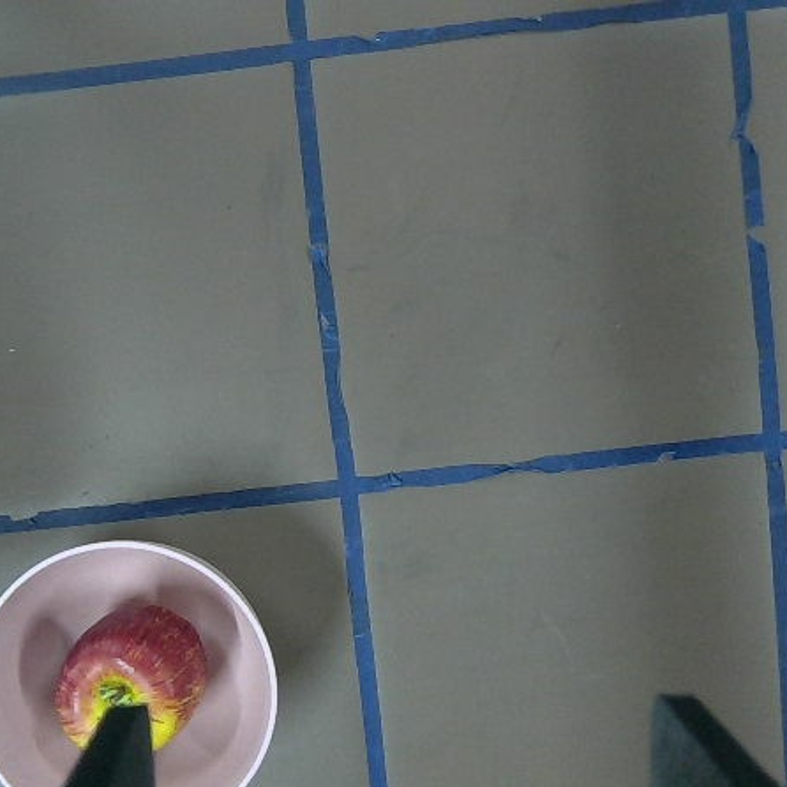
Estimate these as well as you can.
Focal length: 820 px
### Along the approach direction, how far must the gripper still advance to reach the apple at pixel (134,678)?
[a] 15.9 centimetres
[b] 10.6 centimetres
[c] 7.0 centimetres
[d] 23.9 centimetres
d

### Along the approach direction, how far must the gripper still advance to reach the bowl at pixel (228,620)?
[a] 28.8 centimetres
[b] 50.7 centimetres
a

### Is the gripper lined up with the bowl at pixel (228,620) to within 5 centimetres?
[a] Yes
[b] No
b

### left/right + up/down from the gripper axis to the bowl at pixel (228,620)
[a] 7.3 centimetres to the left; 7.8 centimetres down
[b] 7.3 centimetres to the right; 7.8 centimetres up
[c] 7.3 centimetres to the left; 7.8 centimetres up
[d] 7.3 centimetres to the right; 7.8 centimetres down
a

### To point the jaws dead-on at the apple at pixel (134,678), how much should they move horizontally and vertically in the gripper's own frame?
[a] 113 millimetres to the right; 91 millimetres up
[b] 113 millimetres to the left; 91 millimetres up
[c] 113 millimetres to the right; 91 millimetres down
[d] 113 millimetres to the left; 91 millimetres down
d

